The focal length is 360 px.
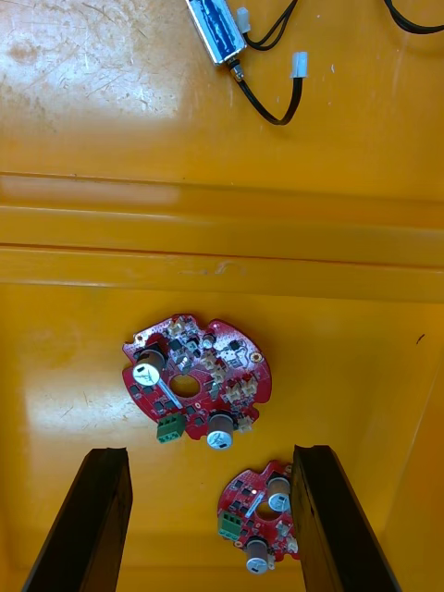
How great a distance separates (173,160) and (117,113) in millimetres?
35

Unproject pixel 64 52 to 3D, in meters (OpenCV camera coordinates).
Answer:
(-0.070, -0.111, 0.169)

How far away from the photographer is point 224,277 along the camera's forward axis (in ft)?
0.469

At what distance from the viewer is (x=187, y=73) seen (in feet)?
0.572

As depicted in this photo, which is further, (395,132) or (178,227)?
(395,132)

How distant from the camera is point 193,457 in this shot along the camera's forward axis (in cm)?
25.6

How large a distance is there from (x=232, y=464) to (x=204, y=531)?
7.3cm

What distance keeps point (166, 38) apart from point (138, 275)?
115mm

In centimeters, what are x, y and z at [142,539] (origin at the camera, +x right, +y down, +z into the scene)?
(-5.6, 20.1, 28.6)

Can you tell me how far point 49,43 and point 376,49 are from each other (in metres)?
0.155

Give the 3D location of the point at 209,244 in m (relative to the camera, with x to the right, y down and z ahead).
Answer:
(-0.001, -0.016, 0.138)

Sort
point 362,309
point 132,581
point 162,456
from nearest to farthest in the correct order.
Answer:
point 362,309 < point 162,456 < point 132,581

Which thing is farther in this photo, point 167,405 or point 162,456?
point 162,456

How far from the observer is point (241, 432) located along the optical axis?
230 mm

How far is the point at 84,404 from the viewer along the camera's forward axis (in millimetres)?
238

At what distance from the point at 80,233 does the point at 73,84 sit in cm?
8.9

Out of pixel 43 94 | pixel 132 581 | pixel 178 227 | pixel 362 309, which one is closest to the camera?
pixel 178 227

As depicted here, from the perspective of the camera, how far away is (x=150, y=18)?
0.543 feet

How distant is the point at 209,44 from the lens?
0.522 feet

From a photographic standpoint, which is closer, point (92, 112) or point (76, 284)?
point (76, 284)

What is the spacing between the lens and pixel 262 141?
0.186 meters

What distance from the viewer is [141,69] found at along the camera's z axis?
0.173m

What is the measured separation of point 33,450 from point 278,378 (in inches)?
6.98
